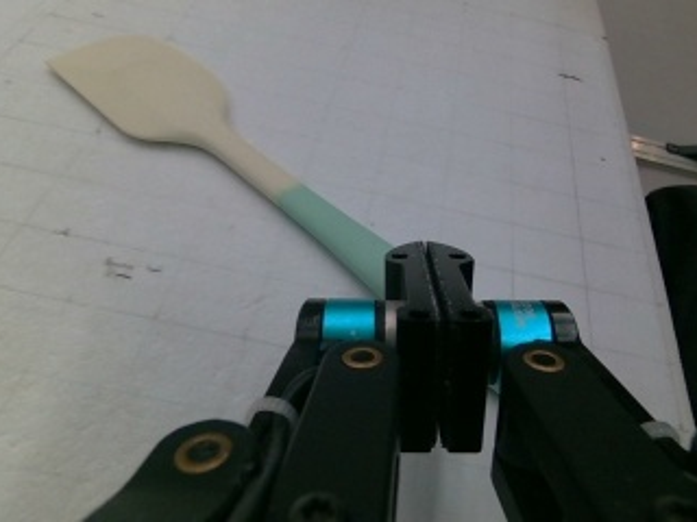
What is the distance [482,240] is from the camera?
0.15 metres

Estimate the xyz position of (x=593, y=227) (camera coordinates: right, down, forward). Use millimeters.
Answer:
(86, -12, 160)

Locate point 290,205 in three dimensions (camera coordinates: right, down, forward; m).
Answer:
(-0.018, -0.017, 0.148)

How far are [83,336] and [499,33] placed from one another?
0.712 feet

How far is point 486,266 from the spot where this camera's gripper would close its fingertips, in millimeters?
43

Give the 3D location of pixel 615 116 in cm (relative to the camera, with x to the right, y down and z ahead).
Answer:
(11.6, -6.3, 19.7)

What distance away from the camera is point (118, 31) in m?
0.20

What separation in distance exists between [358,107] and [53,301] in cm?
12.1

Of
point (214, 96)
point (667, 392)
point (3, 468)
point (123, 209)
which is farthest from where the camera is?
point (214, 96)

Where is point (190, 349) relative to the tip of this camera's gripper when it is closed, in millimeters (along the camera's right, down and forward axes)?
(-58, 15, 12)

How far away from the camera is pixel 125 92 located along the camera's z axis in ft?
0.56

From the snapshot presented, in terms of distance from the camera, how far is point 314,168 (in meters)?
0.16

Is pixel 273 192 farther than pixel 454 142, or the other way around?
pixel 454 142

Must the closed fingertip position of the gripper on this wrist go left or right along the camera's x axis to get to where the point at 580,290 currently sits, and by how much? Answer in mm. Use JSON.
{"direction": "right", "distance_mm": 56}

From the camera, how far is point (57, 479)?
0.11m

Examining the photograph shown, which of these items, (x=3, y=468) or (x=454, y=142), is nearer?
(x=3, y=468)

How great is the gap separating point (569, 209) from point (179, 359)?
0.444 ft

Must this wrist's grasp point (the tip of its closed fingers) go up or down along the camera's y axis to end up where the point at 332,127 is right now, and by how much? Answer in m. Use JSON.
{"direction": "up", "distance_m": 0.057}

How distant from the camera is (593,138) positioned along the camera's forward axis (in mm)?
187

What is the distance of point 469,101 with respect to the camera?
7.59 inches

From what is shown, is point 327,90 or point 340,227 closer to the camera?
point 340,227

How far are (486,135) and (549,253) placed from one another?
5.7cm

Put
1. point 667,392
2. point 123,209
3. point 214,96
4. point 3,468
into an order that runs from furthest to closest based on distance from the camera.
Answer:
1. point 214,96
2. point 123,209
3. point 667,392
4. point 3,468

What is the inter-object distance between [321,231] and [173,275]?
0.04 meters

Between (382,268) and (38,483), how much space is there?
9.2 centimetres

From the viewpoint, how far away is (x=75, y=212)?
146 millimetres

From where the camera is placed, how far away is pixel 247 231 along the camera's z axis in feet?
0.48
